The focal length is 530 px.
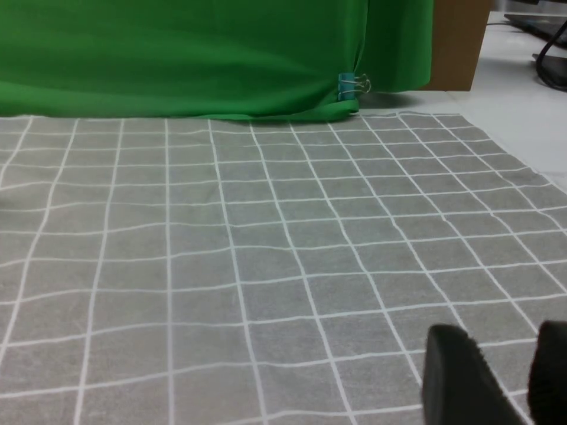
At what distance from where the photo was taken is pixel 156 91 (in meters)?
0.60

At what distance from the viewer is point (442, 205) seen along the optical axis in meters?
0.47

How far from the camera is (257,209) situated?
446 mm

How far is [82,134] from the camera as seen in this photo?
0.56 metres

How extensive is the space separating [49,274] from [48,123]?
268 mm

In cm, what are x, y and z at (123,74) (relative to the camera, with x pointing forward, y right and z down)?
(58.9, -17.2, -14.9)

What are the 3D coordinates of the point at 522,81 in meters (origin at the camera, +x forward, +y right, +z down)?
(0.797, 0.359, -0.197)

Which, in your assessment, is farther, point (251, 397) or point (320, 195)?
point (320, 195)

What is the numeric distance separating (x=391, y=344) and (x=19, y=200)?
0.32 meters

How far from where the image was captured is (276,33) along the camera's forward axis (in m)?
0.59

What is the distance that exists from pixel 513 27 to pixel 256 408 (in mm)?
1089

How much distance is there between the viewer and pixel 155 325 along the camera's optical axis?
327 millimetres

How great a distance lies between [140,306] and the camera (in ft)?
1.12

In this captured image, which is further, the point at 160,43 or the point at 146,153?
the point at 160,43

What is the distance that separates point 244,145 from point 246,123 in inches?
2.34

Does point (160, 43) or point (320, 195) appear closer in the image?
point (320, 195)

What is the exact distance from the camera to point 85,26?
565 millimetres

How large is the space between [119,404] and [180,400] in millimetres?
30

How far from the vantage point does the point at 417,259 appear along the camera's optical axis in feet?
1.30

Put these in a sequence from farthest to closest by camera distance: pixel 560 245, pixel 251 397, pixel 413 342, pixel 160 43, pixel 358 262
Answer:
1. pixel 160 43
2. pixel 560 245
3. pixel 358 262
4. pixel 413 342
5. pixel 251 397

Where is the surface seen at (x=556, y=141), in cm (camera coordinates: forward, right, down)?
(60.5, 31.2, -8.2)

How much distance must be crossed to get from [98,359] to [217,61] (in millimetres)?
382

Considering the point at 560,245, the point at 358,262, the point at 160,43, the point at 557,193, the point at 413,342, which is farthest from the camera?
the point at 160,43
